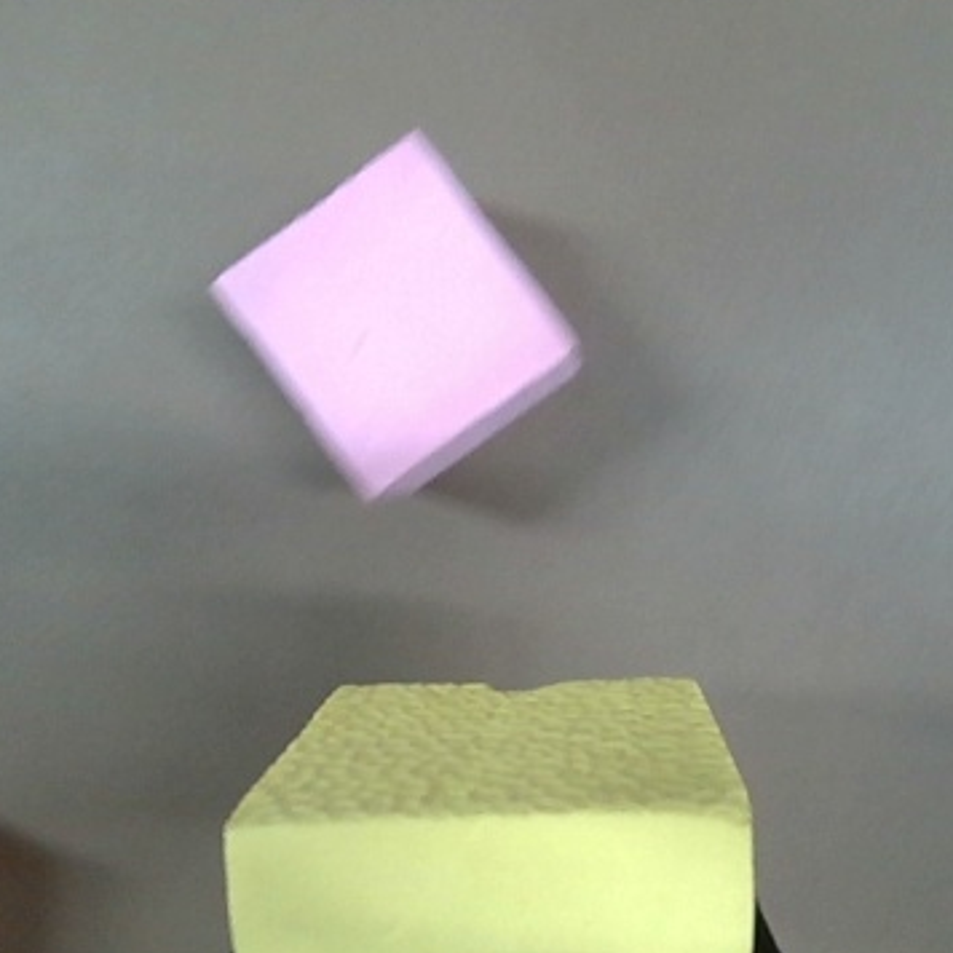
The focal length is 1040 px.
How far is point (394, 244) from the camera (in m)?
0.24
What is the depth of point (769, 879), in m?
0.30
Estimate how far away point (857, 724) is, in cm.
30.2
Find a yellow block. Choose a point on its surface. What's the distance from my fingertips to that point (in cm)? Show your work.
Where the fingertips would meet: pixel (518, 898), depth ~ 16.4 cm
Yellow block: pixel (493, 890), depth ~ 11.1 cm
Forward = object depth - fingertip depth = 11.1 - 16.4 = -5.3 cm
Right of the fingertips ~ 0.1 cm
Down from the fingertips ~ -2.0 cm
Total distance = sqrt(forward**2 + right**2 + down**2) = sqrt((-5.3)**2 + 0.1**2 + (-2.0)**2) = 5.7 cm
